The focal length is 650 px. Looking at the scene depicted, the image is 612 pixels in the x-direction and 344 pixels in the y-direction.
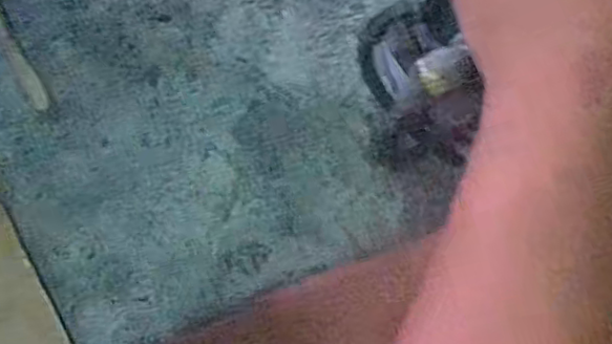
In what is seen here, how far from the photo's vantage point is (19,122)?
466 millimetres

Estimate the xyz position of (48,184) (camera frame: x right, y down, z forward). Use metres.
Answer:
(-0.189, 0.010, 0.464)

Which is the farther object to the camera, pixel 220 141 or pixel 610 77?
pixel 220 141

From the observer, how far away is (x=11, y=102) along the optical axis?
469mm

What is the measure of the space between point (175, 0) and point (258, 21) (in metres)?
0.07

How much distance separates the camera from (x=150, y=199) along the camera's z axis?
46.9 centimetres

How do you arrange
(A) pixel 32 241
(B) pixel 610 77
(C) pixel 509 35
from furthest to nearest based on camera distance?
(A) pixel 32 241
(C) pixel 509 35
(B) pixel 610 77

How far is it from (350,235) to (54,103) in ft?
0.79

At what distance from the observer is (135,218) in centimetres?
46.5

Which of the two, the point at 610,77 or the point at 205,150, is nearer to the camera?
the point at 610,77

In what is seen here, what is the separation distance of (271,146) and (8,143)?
0.639ft

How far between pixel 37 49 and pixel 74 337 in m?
0.21

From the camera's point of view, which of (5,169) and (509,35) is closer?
(509,35)

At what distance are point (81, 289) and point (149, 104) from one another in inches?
5.64

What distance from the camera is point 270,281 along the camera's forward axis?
1.515ft

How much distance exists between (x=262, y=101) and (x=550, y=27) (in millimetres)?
249

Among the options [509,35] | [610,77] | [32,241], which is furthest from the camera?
[32,241]

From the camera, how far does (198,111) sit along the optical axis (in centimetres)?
48.6

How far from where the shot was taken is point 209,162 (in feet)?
1.57

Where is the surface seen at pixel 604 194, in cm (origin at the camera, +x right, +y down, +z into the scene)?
(11.1, 0.8, 26.6)

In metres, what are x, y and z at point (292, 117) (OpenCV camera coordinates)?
(-0.011, -0.041, 0.492)

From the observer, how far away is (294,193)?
0.48 metres

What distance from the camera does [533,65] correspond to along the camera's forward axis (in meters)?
0.28
